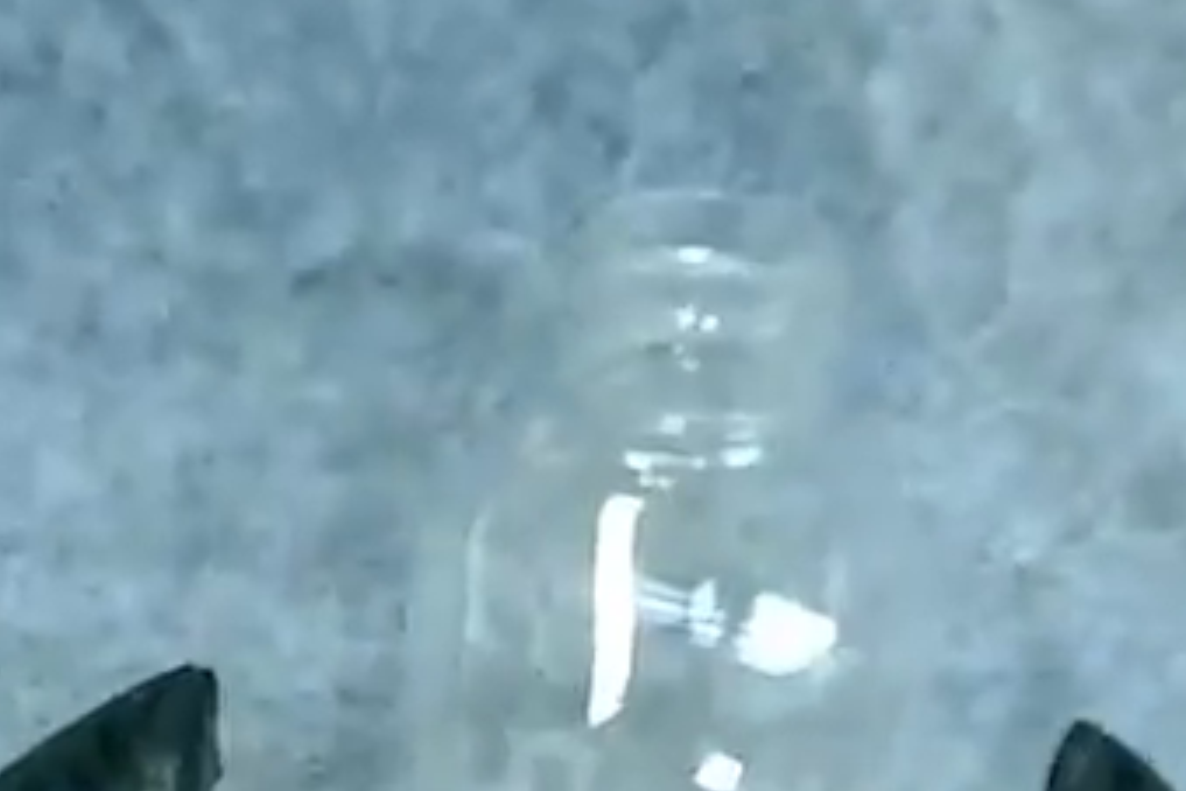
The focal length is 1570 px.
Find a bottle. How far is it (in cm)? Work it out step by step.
Position in the image: (652, 757)
Endpoints: (411, 723), (893, 738)
Span in pixels = √((893 - 411)² + (738 - 723)²) = 482 px
Physical span ≈ 4.7 cm
Depth = focal length × physical span / span in pixels = 1570 × 4.7 / 482 = 15.3 cm
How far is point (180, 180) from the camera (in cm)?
13.4
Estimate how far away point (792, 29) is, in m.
0.126
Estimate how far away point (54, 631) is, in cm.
15.5
